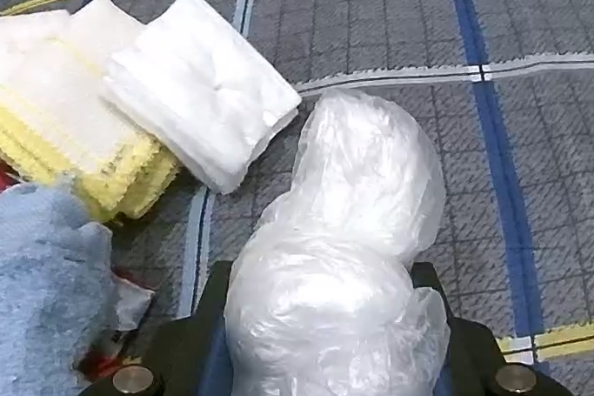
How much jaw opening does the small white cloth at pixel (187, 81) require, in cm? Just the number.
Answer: 5.9
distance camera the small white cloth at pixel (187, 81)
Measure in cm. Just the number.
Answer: 17.6
